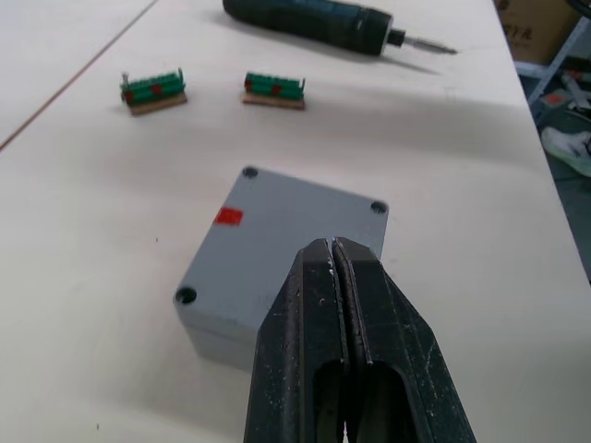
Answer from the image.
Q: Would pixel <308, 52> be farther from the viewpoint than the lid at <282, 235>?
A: yes
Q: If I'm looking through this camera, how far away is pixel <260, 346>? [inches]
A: ~2.5in
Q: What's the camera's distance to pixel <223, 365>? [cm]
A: ~15.5cm
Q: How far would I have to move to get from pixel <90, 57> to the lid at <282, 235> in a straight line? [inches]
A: ~10.5in
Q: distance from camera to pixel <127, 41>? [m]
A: ~0.320m
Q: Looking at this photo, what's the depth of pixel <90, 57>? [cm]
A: ~29.9cm
